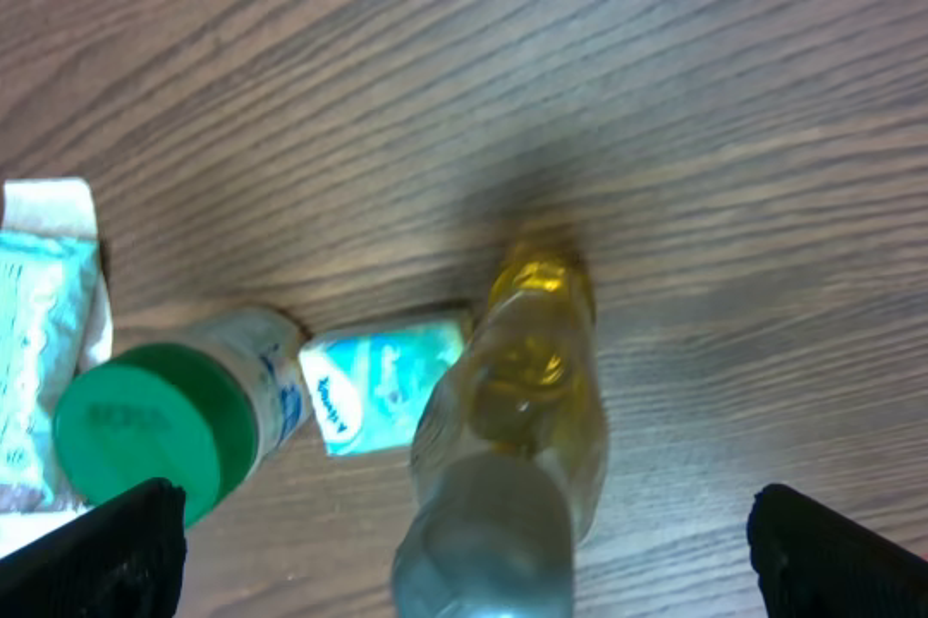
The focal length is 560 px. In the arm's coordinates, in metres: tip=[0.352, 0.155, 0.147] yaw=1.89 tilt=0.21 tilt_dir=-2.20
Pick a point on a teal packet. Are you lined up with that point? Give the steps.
Teal packet: pixel (375, 366)
Spot straight below the gripper: (481, 511)
Offset right in the image ≈ -0.061 m
Offset up in the image ≈ -0.025 m (measured parallel to the ground, though from here the point appears above the landing spot)
Image right, in the arm's axes = (cos(yaw), sin(yaw)) = (cos(1.89), sin(1.89)) = (-0.314, 0.949)
Image up, in the arm's axes = (-sin(yaw), cos(yaw)) = (-0.949, -0.314)
Move = offset right × image right + offset up × image up = -0.061 × (-0.314, 0.949) + (-0.025) × (-0.949, -0.314) = (0.043, -0.050) m
Goal = tip + move = (0.352, 0.155) + (0.043, -0.050) = (0.395, 0.105) m
Length of the move = √(0.043² + (-0.050)²) = 0.066 m
Lined up (within 0.02 m)? 0.066 ≥ 0.02, so no
